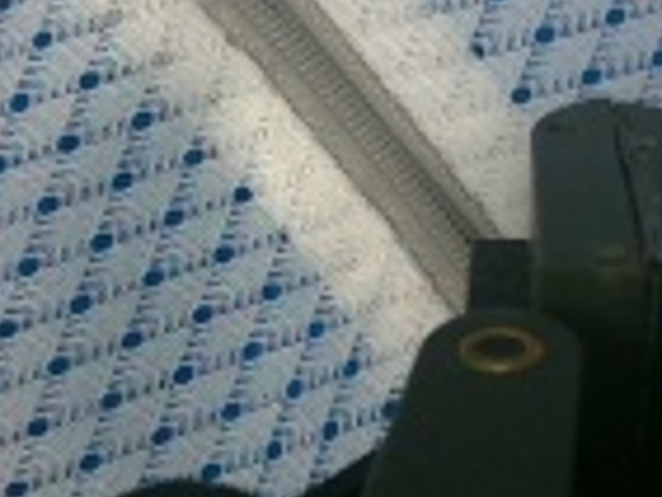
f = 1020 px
distant one of the point at (x=91, y=67), the point at (x=603, y=175): The point at (x=91, y=67)
depth reading for the point at (x=354, y=161): 5.1 inches
Distance (the point at (x=251, y=396), the point at (x=603, y=175)): 2.4 inches
distance between the point at (x=636, y=424) and the point at (x=288, y=339): 2.3 inches
